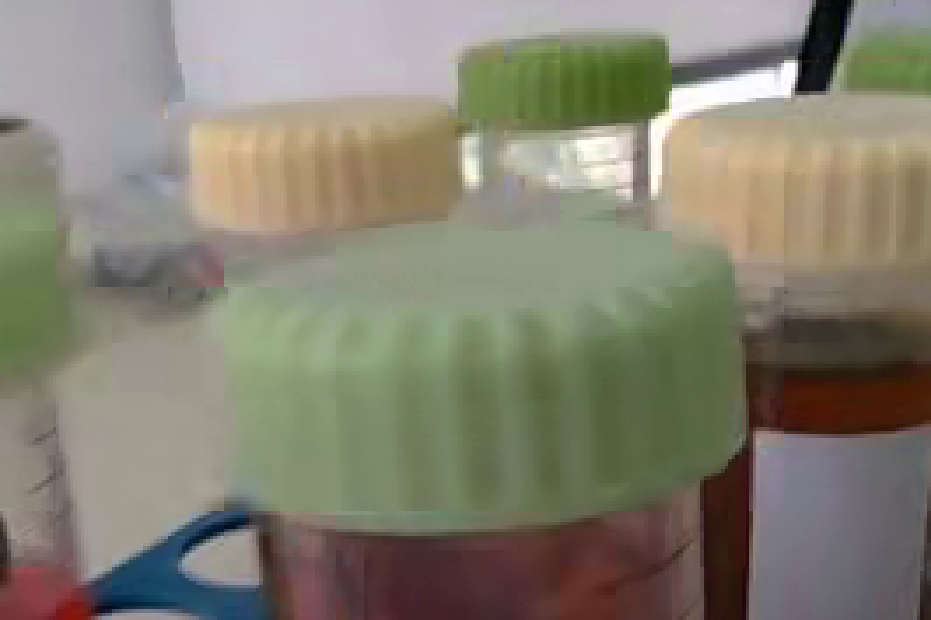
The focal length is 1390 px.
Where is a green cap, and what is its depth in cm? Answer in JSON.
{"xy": [432, 383], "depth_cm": 7.9}
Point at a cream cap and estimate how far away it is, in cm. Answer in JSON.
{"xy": [813, 183], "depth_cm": 13.6}
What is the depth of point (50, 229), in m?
0.129
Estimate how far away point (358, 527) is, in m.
0.083
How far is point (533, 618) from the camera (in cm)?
8.6
